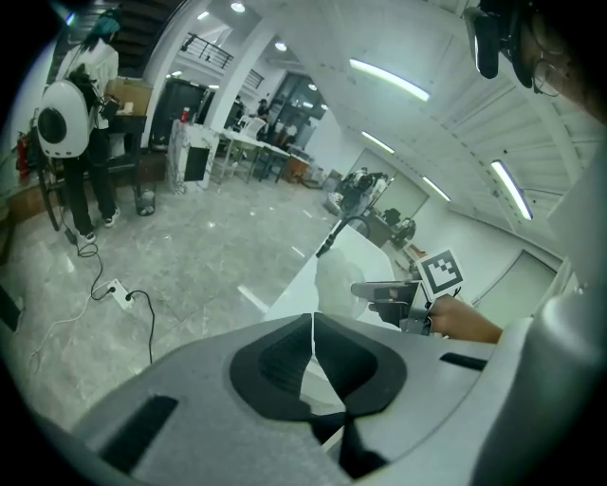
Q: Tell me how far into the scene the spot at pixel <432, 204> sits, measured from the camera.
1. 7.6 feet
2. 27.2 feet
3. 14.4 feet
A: 3
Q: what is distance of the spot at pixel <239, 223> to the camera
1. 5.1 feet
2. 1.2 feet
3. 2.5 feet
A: 1
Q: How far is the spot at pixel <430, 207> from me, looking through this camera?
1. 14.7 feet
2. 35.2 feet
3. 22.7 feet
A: 1
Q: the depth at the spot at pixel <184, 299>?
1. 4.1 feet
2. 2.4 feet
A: 2
